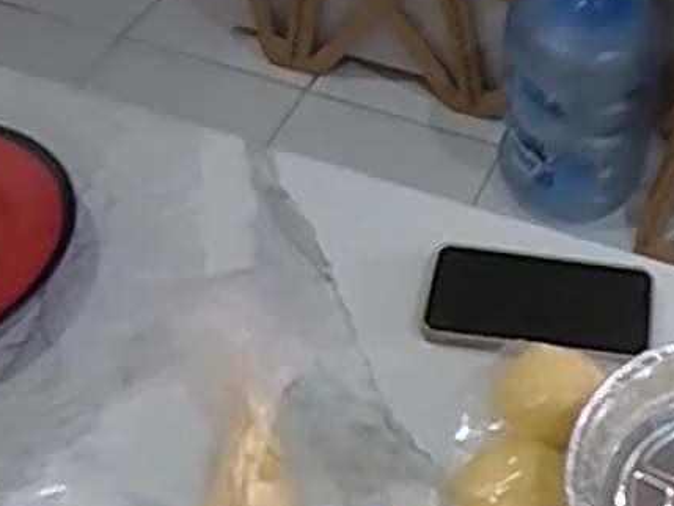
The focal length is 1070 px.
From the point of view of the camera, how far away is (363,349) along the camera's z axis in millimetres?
698

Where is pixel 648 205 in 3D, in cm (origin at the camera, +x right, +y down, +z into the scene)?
(54.0, -8.2, 179.7)

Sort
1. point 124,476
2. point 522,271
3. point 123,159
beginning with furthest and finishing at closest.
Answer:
point 123,159, point 522,271, point 124,476

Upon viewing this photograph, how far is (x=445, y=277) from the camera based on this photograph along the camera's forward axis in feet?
2.391

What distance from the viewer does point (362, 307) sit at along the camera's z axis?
0.729 meters

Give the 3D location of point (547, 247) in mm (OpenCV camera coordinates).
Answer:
(149, -4, 744)

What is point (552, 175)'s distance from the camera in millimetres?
1805

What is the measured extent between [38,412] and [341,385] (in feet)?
0.585

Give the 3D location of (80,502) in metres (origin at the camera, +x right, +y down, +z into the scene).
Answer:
(-0.136, 0.137, 0.644)

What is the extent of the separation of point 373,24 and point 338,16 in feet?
0.224

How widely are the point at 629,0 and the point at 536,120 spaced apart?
256 mm

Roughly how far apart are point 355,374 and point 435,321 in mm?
62

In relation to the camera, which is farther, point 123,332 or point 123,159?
point 123,159

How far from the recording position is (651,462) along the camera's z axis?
587mm

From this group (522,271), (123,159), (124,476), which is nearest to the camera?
(124,476)

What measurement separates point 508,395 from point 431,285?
0.121 m

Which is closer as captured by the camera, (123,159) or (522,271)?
(522,271)

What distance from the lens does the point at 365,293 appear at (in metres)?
0.736

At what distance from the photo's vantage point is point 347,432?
2.180ft

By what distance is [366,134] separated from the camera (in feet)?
6.818

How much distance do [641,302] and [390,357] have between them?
171 millimetres

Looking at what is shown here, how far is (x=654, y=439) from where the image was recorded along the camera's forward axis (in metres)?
0.596
